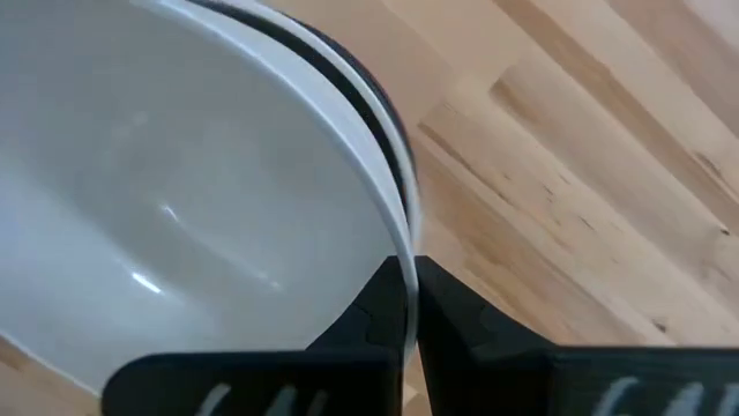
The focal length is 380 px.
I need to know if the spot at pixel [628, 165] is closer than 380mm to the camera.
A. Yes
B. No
A
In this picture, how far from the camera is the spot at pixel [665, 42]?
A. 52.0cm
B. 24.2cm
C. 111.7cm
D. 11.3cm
B
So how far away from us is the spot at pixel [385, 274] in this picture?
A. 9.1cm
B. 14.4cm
A
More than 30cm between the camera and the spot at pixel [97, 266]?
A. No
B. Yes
A
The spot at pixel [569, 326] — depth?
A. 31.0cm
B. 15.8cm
A
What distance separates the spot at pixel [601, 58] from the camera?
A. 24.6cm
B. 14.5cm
A
